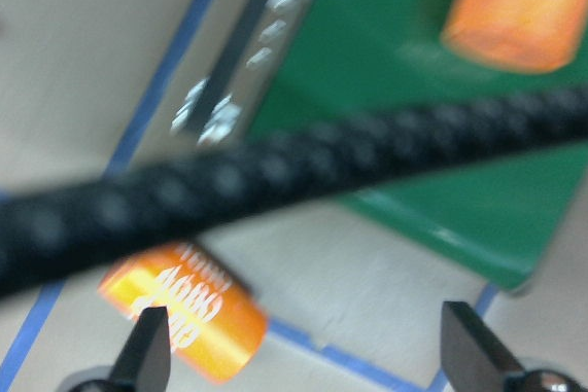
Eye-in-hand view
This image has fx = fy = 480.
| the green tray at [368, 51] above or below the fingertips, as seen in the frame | above |
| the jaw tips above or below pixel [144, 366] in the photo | above |
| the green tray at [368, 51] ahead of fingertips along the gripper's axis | 61 millimetres |
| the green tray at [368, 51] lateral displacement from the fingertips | 33 millimetres to the right |
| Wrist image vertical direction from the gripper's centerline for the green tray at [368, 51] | up |
